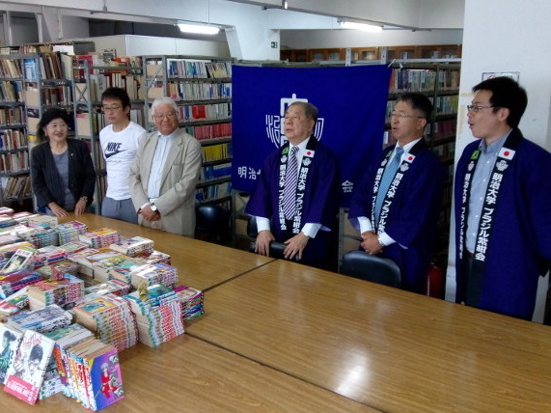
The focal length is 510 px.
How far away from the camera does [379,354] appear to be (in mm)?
1853

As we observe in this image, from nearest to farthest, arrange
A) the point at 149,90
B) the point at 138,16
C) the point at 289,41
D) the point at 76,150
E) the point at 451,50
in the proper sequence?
the point at 76,150 → the point at 149,90 → the point at 138,16 → the point at 451,50 → the point at 289,41

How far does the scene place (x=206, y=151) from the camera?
6.73m

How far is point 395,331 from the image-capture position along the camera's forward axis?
6.63 ft

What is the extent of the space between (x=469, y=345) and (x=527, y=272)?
33.5 inches

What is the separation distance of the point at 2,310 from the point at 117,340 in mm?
445

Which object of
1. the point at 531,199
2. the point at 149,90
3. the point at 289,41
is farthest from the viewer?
the point at 289,41

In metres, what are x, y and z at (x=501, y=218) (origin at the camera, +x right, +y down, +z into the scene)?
(1.12, 0.06, 2.56)

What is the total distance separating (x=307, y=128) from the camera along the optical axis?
10.8 ft

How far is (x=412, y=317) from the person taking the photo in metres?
2.14

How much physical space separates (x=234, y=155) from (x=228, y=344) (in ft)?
9.61

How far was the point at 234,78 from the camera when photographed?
14.8 ft

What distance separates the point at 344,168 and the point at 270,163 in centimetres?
82

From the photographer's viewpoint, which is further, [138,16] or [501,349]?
[138,16]

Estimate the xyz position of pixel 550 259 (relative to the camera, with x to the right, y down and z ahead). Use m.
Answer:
(1.37, 0.26, 2.58)

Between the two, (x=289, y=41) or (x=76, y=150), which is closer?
(x=76, y=150)

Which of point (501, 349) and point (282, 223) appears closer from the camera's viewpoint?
point (501, 349)

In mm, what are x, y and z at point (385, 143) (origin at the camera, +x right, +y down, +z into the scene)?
(985, -566, 4614)

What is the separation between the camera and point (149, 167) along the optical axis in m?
3.71

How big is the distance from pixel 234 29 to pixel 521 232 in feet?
31.7

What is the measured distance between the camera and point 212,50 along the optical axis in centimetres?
1188

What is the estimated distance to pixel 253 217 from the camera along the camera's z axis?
12.2 feet

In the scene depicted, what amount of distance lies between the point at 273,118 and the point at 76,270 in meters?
2.42
